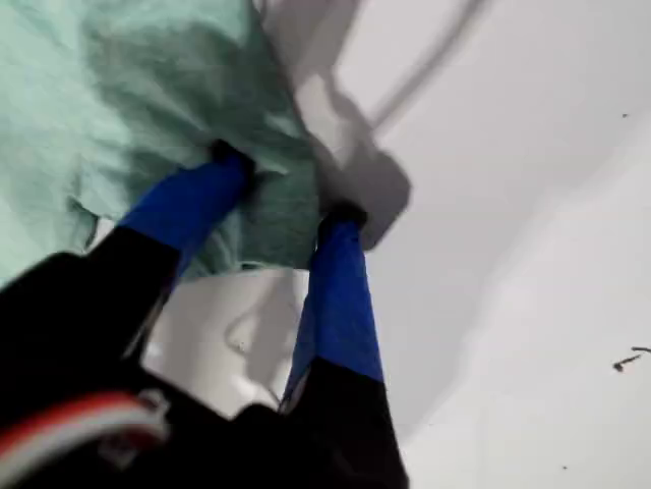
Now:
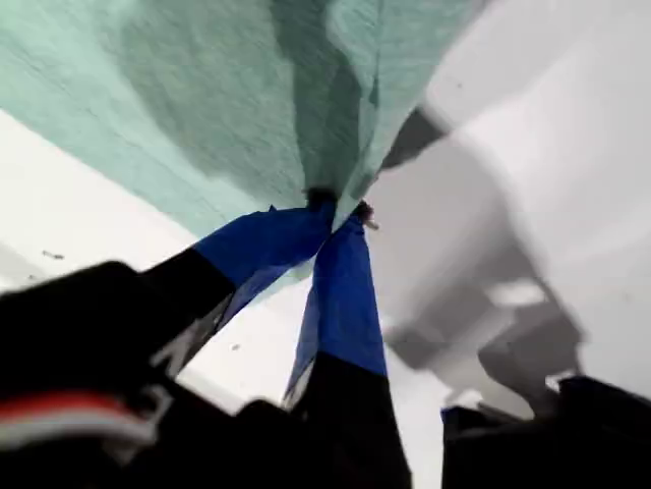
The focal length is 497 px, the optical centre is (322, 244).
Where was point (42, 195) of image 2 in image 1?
out of view
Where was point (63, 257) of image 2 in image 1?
out of view
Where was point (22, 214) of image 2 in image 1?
out of view
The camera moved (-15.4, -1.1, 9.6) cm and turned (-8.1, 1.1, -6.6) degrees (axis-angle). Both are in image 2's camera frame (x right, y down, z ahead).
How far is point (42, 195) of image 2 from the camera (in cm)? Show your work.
Match in image 1: out of view, so can't triangulate
Depth ≈ 20.9 cm
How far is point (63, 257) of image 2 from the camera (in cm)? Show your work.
Match in image 1: out of view, so can't triangulate
Depth ≈ 23.8 cm
